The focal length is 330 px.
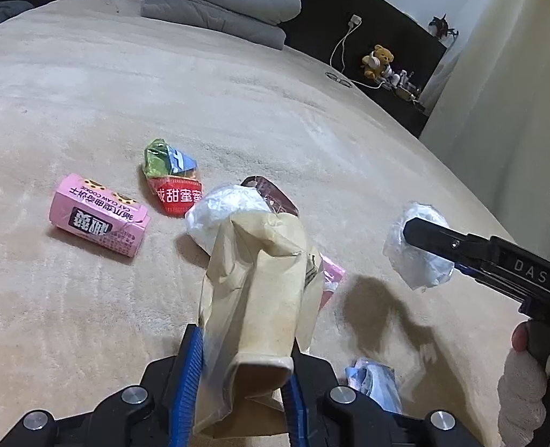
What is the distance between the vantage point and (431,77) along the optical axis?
2106 mm

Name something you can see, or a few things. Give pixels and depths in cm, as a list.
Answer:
- brown paper bag (261, 292): 9.9 cm
- small pink packet (334, 278): 23.0 cm
- pink box (100, 221): 18.3 cm
- beige bed cover (25, 108): 24.3 cm

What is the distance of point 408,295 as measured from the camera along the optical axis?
30.4cm

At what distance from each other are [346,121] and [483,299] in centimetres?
44.5

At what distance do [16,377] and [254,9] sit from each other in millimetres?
1487

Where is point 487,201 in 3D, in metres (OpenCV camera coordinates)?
(1.094, -0.132, 1.450)

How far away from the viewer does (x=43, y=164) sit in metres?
0.215

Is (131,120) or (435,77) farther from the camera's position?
(435,77)

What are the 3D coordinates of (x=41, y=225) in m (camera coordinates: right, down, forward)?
(-0.155, -0.002, 0.182)

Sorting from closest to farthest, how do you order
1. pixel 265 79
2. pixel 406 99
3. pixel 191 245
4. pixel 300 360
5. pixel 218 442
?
1. pixel 300 360
2. pixel 218 442
3. pixel 191 245
4. pixel 265 79
5. pixel 406 99

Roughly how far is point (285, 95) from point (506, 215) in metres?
1.317

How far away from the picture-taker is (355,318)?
252mm

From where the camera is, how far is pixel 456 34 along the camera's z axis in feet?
6.276

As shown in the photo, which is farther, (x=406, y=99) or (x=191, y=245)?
(x=406, y=99)

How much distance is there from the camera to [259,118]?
1.529 feet

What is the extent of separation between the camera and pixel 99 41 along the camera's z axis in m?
0.536

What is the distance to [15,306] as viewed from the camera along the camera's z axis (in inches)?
5.38

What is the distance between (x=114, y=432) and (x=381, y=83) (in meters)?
2.164
